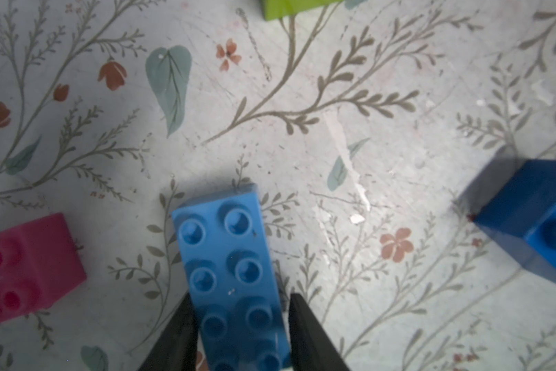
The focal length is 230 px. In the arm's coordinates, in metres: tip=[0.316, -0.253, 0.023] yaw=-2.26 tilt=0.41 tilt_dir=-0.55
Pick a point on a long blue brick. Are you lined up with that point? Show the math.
Long blue brick: at (224, 254)
Where the gripper would land: (248, 305)
Error right in the picture ≈ -0.008 m
Error up in the picture ≈ 0.025 m
Picture right, in the arm's axes = (cos(yaw), sin(yaw)) = (cos(-2.26), sin(-2.26)) = (-0.636, -0.772)
Picture up, in the arm's axes = (-sin(yaw), cos(yaw)) = (0.772, -0.636)
Move = error right × picture right + error up × picture up = -0.008 × (-0.636, -0.772) + 0.025 × (0.772, -0.636) = (0.024, -0.010) m
New position = tip + move = (0.316, -0.253) + (0.024, -0.010) = (0.340, -0.263) m
Length of the move = √(0.024² + (-0.010)²) = 0.026 m
Lined up (within 0.02 m)? 0.026 ≥ 0.02, so no
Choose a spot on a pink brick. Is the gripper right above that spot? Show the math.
Pink brick: at (13, 272)
Where the gripper would land: (248, 305)
Error right in the picture ≈ -0.089 m
Error up in the picture ≈ 0.018 m
Picture right, in the arm's axes = (cos(yaw), sin(yaw)) = (cos(-2.26), sin(-2.26)) = (-0.636, -0.772)
Picture up, in the arm's axes = (-sin(yaw), cos(yaw)) = (0.772, -0.636)
Move = error right × picture right + error up × picture up = -0.089 × (-0.636, -0.772) + 0.018 × (0.772, -0.636) = (0.071, 0.057) m
New position = tip + move = (0.316, -0.253) + (0.071, 0.057) = (0.387, -0.196) m
Length of the move = √(0.071² + 0.057²) = 0.091 m
Lined up (within 0.02 m)? 0.091 ≥ 0.02, so no
